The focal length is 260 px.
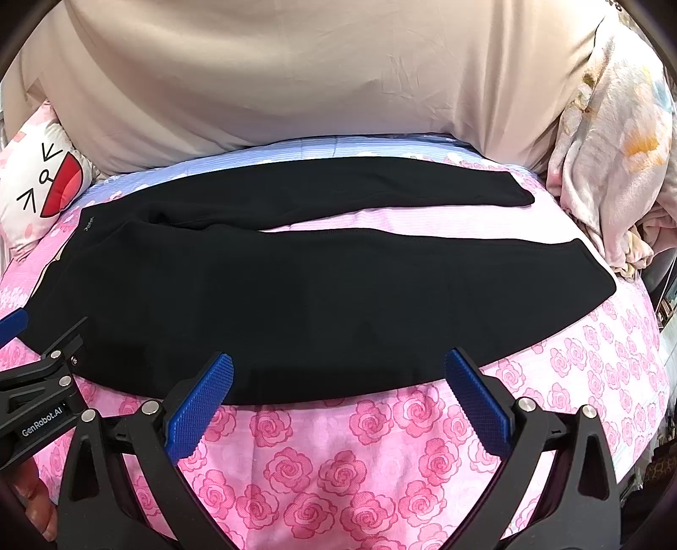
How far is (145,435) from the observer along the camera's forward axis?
0.160 feet

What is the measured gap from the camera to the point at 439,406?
0.493ft

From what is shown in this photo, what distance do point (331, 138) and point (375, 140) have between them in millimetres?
91

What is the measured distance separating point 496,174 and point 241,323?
0.490 m

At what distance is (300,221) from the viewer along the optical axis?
30.0 cm

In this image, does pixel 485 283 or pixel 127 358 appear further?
pixel 485 283

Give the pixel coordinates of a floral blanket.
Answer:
(614,147)

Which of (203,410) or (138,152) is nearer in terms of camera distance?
(203,410)

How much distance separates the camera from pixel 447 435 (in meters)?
0.135

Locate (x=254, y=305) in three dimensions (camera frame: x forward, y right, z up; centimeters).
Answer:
(21.3, -6.8, -2.5)

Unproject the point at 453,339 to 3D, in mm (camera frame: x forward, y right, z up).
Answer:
(186, 93, -50)

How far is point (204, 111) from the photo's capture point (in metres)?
0.371

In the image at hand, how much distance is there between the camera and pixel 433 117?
41.8 centimetres

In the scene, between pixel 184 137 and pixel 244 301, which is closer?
pixel 244 301

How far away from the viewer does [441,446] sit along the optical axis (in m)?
0.130

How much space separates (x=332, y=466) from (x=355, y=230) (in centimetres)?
22.2

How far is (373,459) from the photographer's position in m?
0.129

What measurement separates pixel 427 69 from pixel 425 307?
404mm
